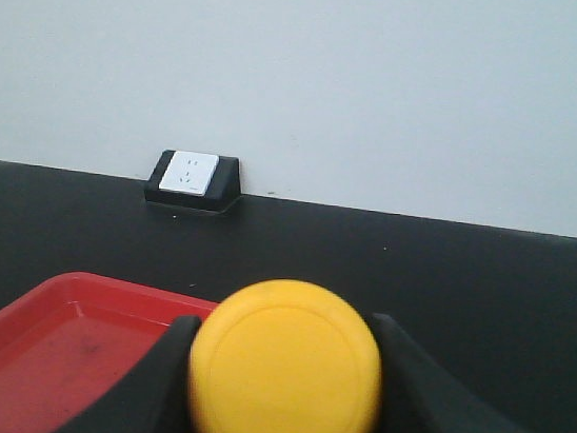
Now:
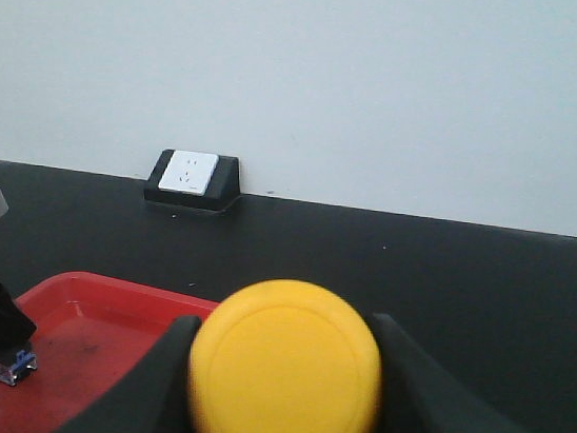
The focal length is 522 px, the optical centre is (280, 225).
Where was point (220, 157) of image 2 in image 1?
[220, 158]
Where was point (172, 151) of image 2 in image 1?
[172, 151]
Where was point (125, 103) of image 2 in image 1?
[125, 104]
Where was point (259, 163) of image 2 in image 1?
[259, 164]
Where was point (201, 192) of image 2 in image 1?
[202, 192]
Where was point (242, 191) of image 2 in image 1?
[243, 191]
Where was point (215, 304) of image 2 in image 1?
[215, 305]
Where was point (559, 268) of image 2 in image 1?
[558, 268]
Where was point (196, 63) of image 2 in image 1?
[196, 64]
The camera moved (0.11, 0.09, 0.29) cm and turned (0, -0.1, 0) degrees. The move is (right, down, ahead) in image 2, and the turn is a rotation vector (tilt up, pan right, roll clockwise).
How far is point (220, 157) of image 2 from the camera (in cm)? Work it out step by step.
In image 1: (220, 158)
Lens distortion: small
Corrected for the turn = (220, 158) rotated by (0, 0.1, 0) degrees = (221, 158)
Shift in x = 221 − 220 = 1 px, too small to triangulate
Depth ≈ 92.4 cm
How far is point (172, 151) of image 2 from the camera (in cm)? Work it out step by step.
In image 1: (172, 151)
Lens distortion: small
Corrected for the turn = (172, 151) rotated by (0, 0.1, 0) degrees = (173, 151)
Shift in x = 173 − 172 = 1 px, too small to triangulate
Depth ≈ 95.0 cm
